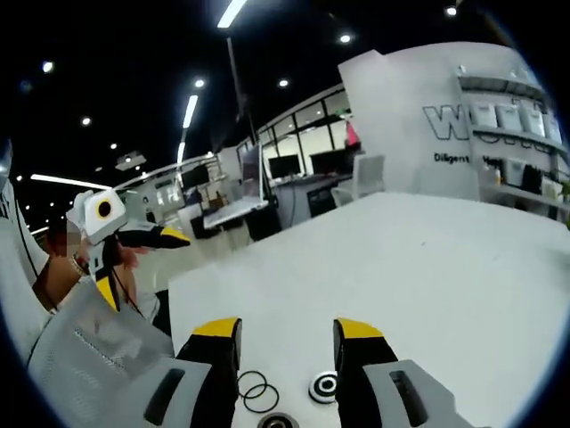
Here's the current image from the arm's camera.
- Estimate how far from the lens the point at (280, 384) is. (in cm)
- 17.3 centimeters from the camera.
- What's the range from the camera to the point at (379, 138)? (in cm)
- About 191.6 centimeters from the camera.
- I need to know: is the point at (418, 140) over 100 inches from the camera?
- no
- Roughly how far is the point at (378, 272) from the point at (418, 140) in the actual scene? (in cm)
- approx 211.5 centimeters
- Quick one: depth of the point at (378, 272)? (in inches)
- I'd estimate 13.9 inches.
